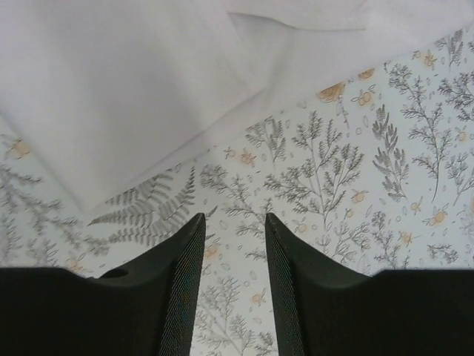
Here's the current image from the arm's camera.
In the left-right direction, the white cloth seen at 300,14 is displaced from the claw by 0.053 m right.
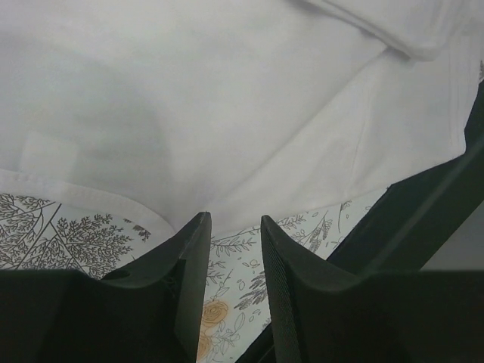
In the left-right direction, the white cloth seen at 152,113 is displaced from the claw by 0.047 m left.
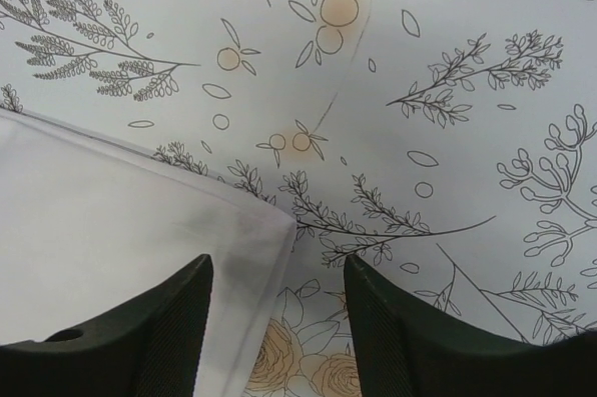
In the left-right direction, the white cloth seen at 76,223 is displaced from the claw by 0.088 m left.
